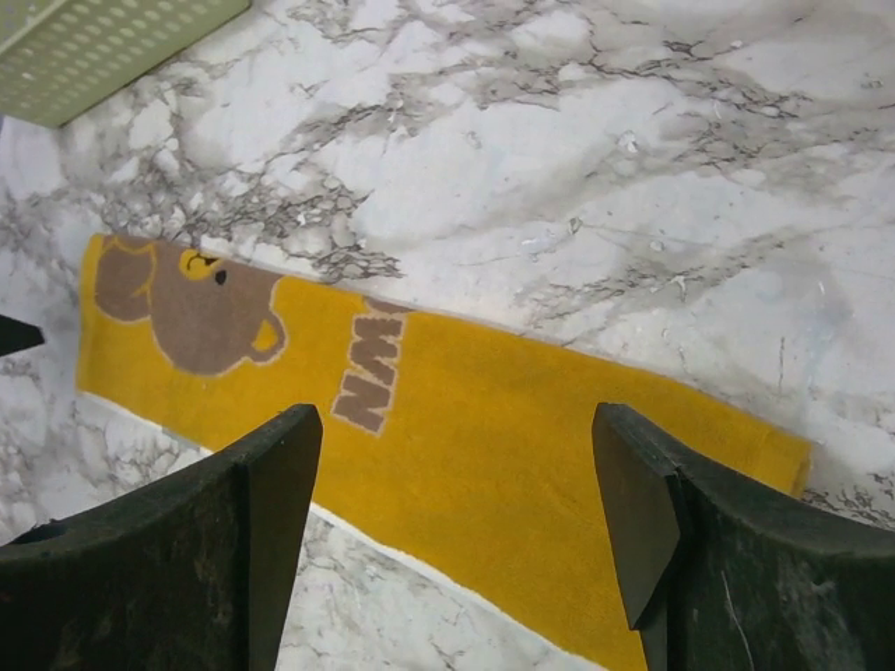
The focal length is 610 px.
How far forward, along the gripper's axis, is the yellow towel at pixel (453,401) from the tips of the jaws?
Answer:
Something like 3.6 inches.
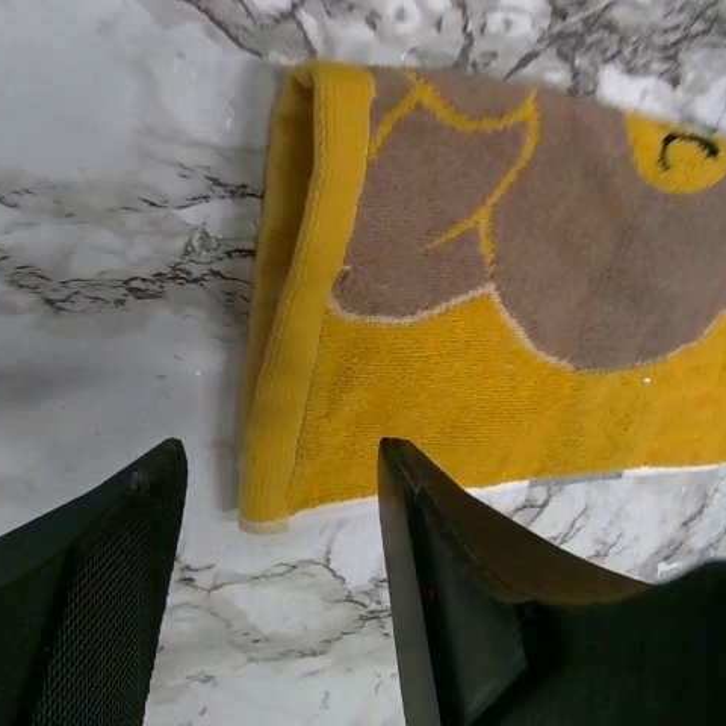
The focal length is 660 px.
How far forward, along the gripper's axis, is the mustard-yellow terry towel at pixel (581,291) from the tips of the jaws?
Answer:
Something like 3.0 inches.
